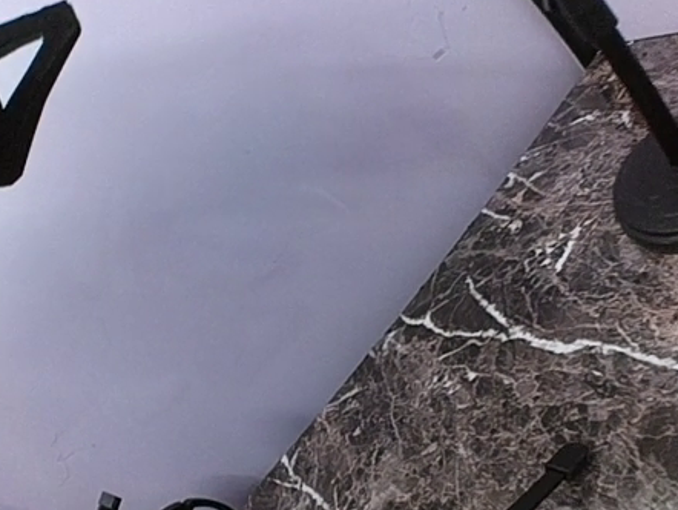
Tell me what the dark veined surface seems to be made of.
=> It looks like marble, or a material patterned to look like it.
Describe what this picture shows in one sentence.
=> A dark brown marbled surface with white veins meets a plain pale bluish-grey area along a diagonal edge, with a round black base and pole at the right and other black parts around the edges.
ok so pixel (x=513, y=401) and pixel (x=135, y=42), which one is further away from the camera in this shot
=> pixel (x=135, y=42)
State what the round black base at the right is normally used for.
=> A base like that normally keeps a stand or pole upright and steady.
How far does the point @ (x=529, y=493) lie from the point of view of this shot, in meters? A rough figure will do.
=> about 0.21 m
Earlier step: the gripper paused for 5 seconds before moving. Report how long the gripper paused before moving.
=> The gripper paused for 5 seconds.
